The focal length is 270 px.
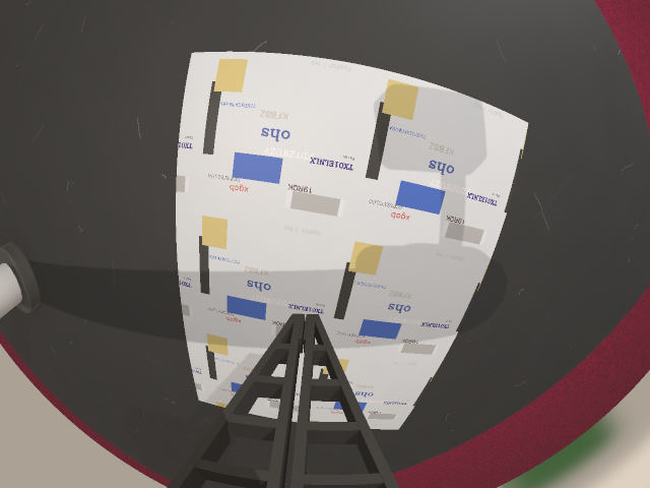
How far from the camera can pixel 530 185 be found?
0.143m

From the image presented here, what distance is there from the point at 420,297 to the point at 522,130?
130 mm

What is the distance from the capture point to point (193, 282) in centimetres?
17.5

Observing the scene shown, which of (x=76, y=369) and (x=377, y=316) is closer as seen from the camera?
(x=377, y=316)

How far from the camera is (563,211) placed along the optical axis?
0.147 meters

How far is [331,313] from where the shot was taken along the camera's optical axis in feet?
0.590

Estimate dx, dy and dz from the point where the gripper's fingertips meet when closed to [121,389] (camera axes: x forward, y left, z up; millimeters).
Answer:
(108, 245, -143)

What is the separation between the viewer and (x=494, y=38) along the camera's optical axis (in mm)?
110

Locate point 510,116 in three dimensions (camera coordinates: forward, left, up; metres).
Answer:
(0.128, -0.113, 0.078)

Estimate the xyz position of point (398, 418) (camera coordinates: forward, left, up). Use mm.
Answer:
(227, -73, -173)

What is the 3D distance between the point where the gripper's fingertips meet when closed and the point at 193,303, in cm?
10.0

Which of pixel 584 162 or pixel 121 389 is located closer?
pixel 584 162

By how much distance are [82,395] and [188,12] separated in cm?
52.2

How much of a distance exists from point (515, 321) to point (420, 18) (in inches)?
9.00

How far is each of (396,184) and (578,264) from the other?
184 mm

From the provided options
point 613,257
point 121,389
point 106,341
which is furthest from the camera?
point 121,389

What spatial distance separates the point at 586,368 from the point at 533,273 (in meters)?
2.319

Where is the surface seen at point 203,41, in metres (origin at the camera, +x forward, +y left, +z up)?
(0.118, 0.071, 0.118)

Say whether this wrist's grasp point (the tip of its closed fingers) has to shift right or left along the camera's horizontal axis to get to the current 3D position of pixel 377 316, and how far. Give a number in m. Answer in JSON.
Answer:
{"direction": "right", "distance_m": 0.045}

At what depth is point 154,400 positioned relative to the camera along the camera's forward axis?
23.9cm

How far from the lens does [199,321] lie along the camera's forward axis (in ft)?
0.616

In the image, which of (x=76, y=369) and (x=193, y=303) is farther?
(x=76, y=369)

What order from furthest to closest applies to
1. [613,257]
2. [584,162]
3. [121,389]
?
[121,389] → [613,257] → [584,162]

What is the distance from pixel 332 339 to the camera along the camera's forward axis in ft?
0.618

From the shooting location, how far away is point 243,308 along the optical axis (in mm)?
181

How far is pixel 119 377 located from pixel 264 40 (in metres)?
0.358

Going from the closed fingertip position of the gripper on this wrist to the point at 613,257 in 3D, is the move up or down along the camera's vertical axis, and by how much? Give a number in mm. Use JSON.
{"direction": "up", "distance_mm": 25}
